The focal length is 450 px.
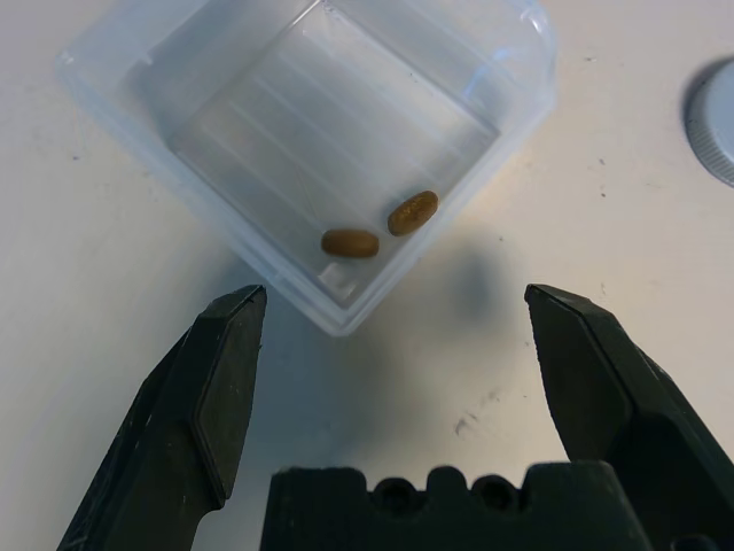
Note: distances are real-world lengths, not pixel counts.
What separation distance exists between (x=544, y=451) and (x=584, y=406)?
6.6 cm

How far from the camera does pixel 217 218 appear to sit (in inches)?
6.61

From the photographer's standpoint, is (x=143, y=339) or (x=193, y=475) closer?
(x=193, y=475)

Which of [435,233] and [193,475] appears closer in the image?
[193,475]

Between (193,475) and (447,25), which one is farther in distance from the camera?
(447,25)

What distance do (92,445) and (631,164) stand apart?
217 millimetres

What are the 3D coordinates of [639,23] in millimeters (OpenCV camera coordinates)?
(113, -101, 179)

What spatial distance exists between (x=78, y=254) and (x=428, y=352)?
0.134 m

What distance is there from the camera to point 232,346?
0.336ft

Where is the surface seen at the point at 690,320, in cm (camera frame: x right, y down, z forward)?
(11.5, 1.6, 15.5)

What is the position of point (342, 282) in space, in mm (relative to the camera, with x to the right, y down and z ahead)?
(-6, 3, 161)

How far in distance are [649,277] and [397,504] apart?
0.140m

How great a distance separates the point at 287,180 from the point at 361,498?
0.129 metres

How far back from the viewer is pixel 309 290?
0.161 m

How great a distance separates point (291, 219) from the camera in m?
0.165

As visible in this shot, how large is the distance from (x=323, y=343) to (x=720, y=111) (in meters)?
0.170

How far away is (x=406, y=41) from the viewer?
0.587ft

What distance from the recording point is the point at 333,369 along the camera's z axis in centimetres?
15.6

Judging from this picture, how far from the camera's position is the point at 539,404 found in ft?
0.495

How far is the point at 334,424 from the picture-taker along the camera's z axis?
0.152 meters

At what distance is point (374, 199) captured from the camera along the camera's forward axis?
0.166 metres
